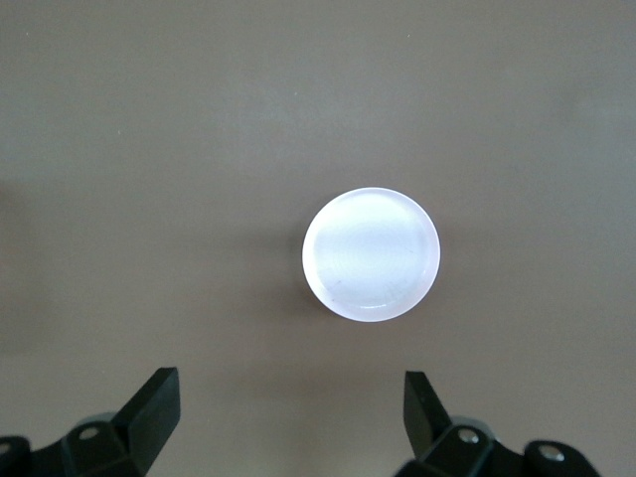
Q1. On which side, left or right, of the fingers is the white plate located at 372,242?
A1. Right

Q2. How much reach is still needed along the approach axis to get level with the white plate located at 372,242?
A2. 37 cm

